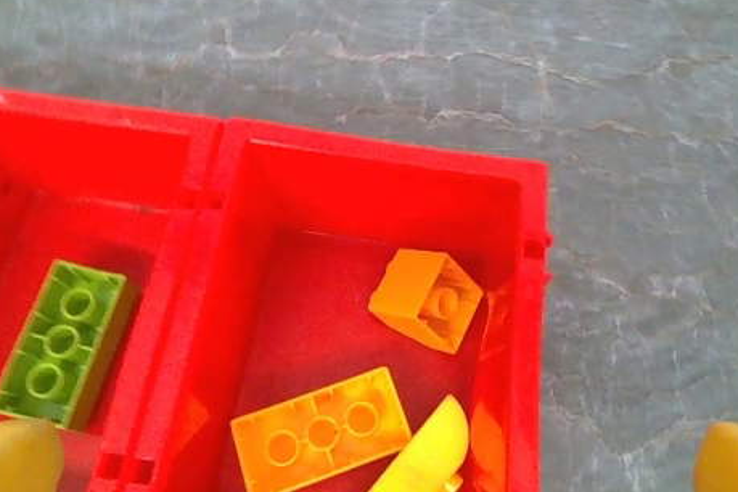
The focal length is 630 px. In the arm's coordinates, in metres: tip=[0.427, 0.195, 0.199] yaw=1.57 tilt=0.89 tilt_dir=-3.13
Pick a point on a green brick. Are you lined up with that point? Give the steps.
Green brick: at (68, 343)
Where the gripper would land if lowered vertically: (387, 486)
Offset right in the image ≈ -0.132 m
Offset up in the image ≈ 0.055 m
Image right, in the arm's axes = (cos(yaw), sin(yaw)) = (cos(1.57), sin(1.57)) = (0.001, 1.000)
Image up, in the arm's axes = (-sin(yaw), cos(yaw)) = (-1.000, 0.001)
Move = offset right * image right + offset up * image up = -0.132 * (0.001, 1.000) + 0.055 * (-1.000, 0.001) = (-0.055, -0.132) m
Target = tip + move = (0.427, 0.195) + (-0.055, -0.132) = (0.372, 0.063) m
Distance to move = sqrt((-0.055)^2 + (-0.132)^2) = 0.143 m
Lined up (within 0.02 m)? 0.143 >= 0.02, so no
